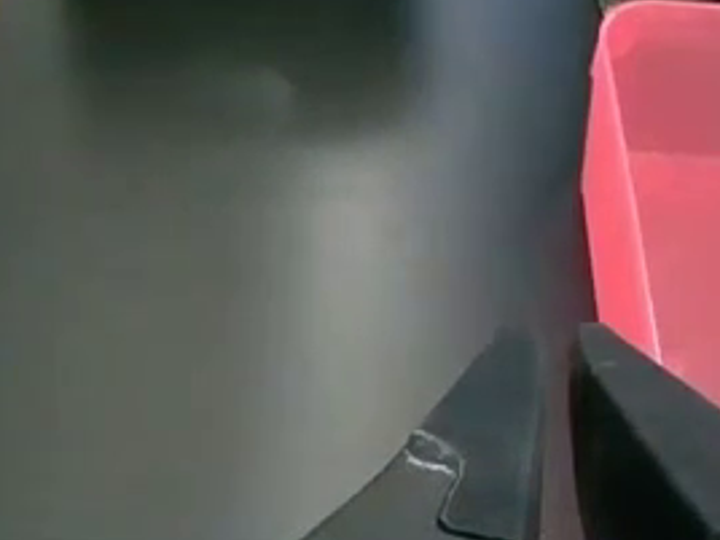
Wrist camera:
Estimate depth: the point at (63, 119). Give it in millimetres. It's roughly 321 mm from the lens.
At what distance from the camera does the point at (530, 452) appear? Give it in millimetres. That's 72 mm.
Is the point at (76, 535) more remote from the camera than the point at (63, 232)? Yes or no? no
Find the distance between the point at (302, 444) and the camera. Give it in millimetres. Roughly 258 mm from the viewpoint.
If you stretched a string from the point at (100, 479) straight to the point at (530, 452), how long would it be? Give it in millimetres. The distance is about 204 mm.
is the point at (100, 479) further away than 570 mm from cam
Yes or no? no
